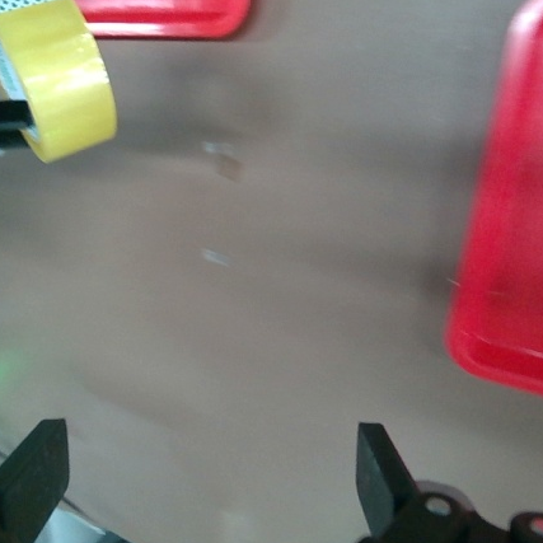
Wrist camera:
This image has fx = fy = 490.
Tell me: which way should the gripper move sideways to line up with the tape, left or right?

left

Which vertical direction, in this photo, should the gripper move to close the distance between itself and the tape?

up

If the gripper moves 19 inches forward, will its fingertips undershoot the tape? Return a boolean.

false

